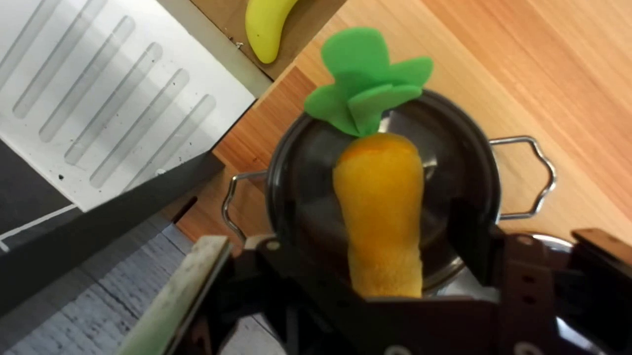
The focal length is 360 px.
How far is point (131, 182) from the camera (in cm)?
20.2
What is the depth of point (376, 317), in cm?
7.9
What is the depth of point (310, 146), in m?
0.172
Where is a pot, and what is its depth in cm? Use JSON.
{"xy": [428, 120], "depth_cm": 16.6}
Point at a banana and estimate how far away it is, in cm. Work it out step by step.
Position in the image: (266, 40)
Edge pixels: (245, 18), (281, 32)
Span in the image = sqrt((281 - 245)^2 + (32 - 18)^2) = 39 px
True span: about 2.9 cm
Distance from the camera = focal length * true span / span in the image = 360 * 2.9 / 39 = 26.8 cm
